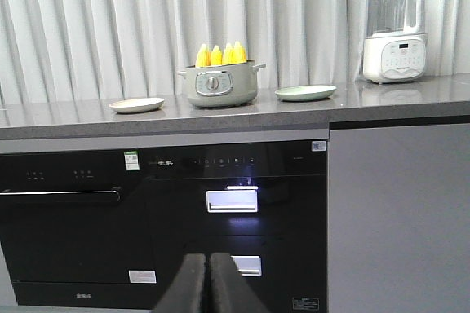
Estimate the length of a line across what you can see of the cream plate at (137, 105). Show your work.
True span ≈ 18.0 cm
Endpoints: (110, 108), (163, 103)
Apparent span = sqrt((163 - 110)^2 + (108 - 103)^2) = 53 px
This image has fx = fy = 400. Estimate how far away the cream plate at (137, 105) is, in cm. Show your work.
Depth = focal length * true span / apparent span = 400 * 18.0 / 53 = 135.8 cm
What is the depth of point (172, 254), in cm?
140.3
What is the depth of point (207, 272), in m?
0.103
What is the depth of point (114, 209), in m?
1.379
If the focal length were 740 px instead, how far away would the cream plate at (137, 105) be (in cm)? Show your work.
Depth = focal length * true span / apparent span = 740 * 18.0 / 53 = 251.3 cm
